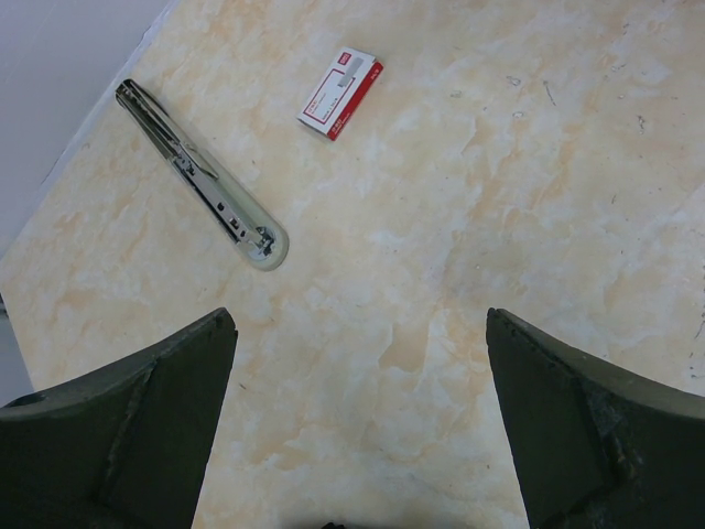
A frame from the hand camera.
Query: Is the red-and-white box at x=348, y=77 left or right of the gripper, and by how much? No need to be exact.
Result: 0.01 metres to the left
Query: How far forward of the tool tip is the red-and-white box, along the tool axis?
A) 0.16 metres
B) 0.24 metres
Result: B)
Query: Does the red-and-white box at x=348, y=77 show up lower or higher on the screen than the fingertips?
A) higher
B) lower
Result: A)
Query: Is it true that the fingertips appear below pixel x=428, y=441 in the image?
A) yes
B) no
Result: B)
